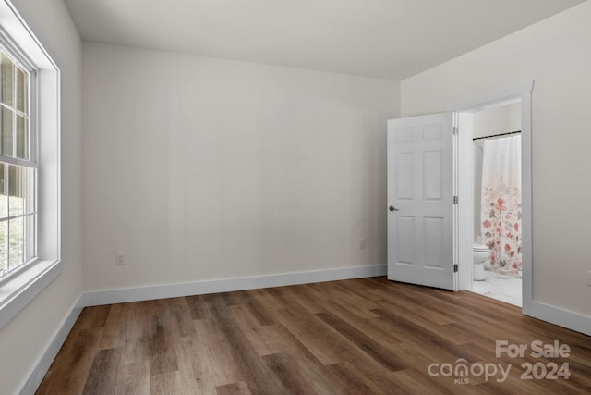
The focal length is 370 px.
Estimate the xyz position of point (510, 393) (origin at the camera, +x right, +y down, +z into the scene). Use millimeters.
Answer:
(1195, 1090, 2057)

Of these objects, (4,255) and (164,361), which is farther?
(164,361)

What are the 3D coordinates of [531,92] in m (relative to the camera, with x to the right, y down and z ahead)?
(2.13, -0.94, 3.34)

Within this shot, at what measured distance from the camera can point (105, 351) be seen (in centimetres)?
262

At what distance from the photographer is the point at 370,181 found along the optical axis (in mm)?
4926

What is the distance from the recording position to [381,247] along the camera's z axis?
4.99 meters

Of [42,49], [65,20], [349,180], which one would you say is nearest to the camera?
[42,49]

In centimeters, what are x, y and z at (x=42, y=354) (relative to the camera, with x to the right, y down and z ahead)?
(-152, 94, 222)

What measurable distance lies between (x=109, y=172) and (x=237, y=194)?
1.33m

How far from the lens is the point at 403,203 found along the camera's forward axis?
4.55m

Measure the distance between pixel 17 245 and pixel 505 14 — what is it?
404 centimetres

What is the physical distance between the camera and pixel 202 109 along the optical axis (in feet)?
13.3

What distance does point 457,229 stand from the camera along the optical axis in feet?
13.7

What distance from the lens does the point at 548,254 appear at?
322 cm

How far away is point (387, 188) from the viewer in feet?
15.9

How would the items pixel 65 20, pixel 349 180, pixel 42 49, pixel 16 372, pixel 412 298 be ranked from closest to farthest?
pixel 16 372
pixel 42 49
pixel 65 20
pixel 412 298
pixel 349 180

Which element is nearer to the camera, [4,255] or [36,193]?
[4,255]

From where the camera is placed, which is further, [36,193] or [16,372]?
[36,193]

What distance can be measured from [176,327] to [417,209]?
295 centimetres

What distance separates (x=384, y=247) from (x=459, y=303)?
1439mm

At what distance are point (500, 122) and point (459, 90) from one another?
6.44 feet

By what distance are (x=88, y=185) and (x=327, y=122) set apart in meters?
2.78

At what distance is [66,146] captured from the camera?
290cm
